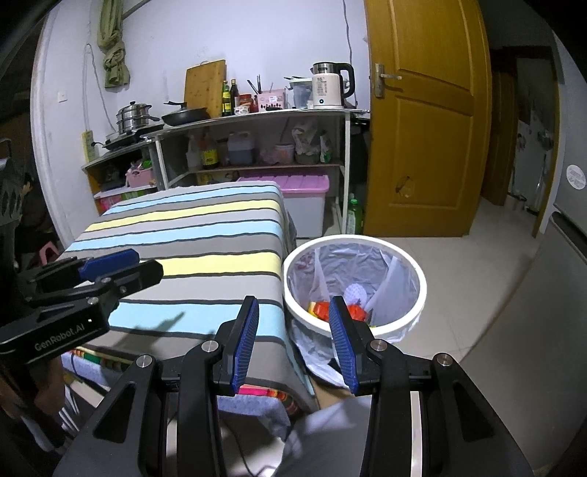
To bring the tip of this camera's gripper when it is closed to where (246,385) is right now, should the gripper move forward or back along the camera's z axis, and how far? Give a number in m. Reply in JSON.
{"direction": "forward", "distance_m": 0.040}

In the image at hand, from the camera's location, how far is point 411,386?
0.064 m

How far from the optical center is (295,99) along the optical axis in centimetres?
104.4

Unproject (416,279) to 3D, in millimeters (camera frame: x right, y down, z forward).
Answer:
(209, 55, 335)

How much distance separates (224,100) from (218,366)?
1.527 meters

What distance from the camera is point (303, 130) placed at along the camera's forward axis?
43.02 inches

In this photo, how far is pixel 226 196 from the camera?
21.47 inches

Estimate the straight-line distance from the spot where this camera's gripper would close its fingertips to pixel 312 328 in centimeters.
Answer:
16.6

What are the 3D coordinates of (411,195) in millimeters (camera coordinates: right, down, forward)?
(683, -289, 1138)

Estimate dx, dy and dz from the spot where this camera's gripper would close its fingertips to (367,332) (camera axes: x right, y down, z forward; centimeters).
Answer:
(3.1, 0.0, -4.1)

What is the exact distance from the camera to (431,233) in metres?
1.261

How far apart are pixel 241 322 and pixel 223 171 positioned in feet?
4.872

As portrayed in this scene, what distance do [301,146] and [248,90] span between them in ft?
1.801

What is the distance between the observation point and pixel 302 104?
1.046 m

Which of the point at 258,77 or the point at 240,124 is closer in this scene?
the point at 258,77

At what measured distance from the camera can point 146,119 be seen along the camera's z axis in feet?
3.558

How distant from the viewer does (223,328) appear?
0.094 metres

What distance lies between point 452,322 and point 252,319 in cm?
99.7

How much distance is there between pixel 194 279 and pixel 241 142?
3.889 ft

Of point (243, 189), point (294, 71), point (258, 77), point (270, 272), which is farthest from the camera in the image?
point (294, 71)

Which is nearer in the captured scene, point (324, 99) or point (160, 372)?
point (160, 372)

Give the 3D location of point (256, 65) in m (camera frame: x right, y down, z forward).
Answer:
(-0.224, -1.159, 1.087)

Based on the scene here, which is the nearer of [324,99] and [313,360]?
[313,360]

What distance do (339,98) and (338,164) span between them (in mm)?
458

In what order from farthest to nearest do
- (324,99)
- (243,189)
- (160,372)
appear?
(324,99), (243,189), (160,372)

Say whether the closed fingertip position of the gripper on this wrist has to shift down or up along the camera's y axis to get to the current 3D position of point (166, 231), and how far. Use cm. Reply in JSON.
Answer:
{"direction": "up", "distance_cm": 6.8}

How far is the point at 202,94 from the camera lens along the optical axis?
45.08 inches
